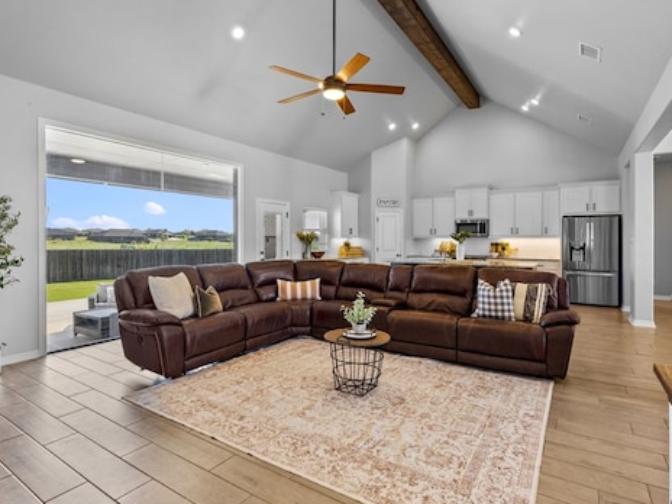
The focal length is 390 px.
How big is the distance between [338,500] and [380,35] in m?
5.74

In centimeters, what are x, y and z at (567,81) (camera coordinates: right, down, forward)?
(306, -226, 512)

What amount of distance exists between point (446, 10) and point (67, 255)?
239 inches

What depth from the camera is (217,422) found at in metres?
2.81

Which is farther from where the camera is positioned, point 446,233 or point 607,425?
point 446,233

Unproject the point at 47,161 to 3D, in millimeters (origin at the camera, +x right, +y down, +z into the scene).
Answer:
(-3515, -1105, 4678)

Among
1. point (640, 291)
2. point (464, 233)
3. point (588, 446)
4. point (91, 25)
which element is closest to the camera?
point (588, 446)

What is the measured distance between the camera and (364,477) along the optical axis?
2183 millimetres

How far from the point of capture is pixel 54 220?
5.17 meters

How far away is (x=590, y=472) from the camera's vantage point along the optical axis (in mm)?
2232

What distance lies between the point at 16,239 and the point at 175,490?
3.55 meters

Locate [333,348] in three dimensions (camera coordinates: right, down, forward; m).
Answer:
(-0.02, 0.85, 3.48)

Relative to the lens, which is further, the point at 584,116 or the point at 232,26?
the point at 584,116

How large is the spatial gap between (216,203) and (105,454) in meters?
5.02

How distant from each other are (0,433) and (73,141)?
3781 mm

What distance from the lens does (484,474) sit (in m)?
2.21

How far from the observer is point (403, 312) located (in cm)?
442

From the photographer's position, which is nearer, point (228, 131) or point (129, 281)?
point (129, 281)

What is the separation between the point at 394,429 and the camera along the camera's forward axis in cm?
269

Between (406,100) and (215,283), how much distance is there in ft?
16.8

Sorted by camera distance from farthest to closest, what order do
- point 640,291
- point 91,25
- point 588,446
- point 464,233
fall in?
point 464,233, point 640,291, point 91,25, point 588,446

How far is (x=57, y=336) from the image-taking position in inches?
208

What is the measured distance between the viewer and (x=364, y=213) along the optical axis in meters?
9.30
